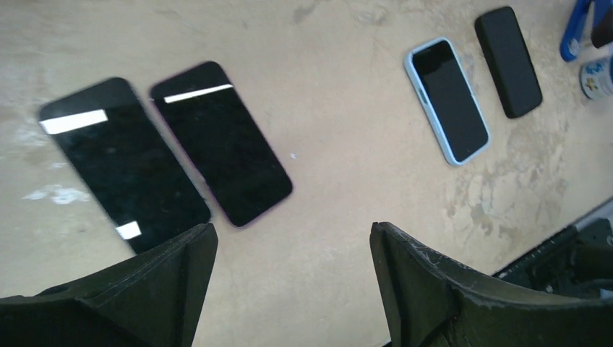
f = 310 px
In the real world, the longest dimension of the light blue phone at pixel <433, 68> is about 15.1 cm.
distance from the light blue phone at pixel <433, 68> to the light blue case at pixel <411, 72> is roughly 3.0 cm
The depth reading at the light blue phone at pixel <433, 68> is 37.1 cm.
